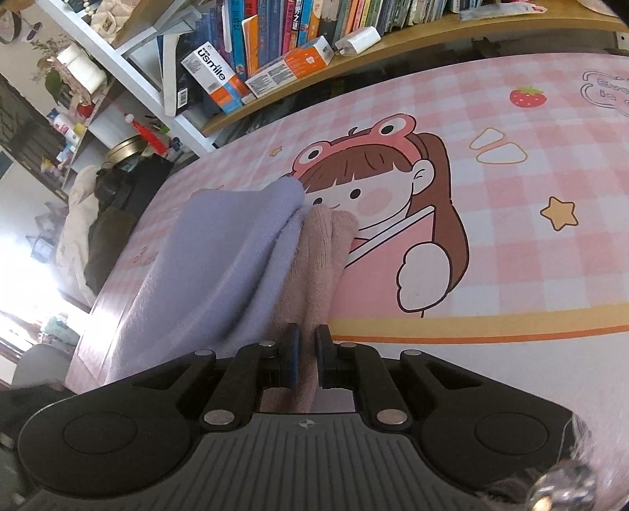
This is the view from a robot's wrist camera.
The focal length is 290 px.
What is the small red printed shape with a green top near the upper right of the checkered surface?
A strawberry
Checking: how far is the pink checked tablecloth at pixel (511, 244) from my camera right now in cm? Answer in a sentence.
I'd say 13.3 cm.
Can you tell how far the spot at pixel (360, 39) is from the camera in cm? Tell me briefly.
30.4 cm or so.
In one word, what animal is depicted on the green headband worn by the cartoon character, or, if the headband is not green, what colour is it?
Pink
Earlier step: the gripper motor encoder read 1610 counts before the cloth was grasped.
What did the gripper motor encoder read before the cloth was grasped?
1610 counts
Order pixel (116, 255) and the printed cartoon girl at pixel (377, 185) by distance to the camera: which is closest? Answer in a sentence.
Pretty sure it's the printed cartoon girl at pixel (377, 185).
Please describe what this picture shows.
A black gripper holds lavender and pinkish-brown cloths over a pink checkered surface printed with a cartoon girl, with a shelf of books and boxes behind it.
